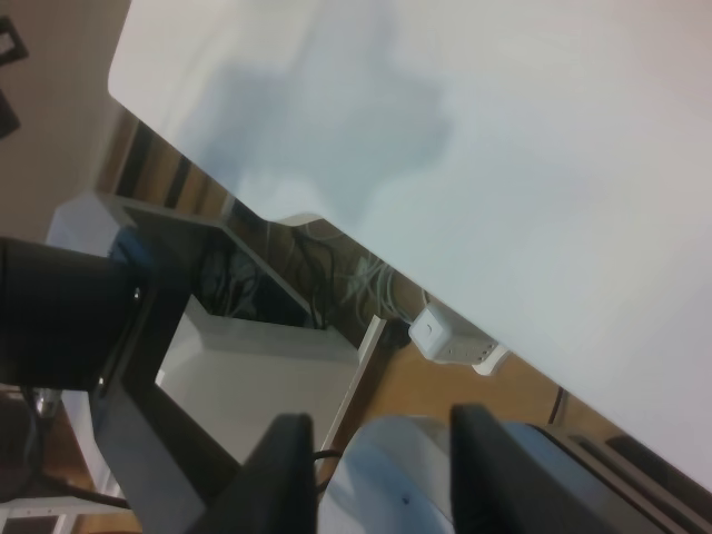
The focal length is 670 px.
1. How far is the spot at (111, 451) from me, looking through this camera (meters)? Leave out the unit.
0.454
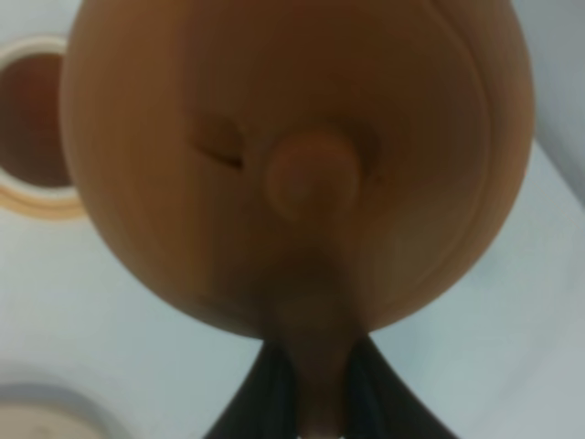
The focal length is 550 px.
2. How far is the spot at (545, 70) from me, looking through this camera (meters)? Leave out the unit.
0.368
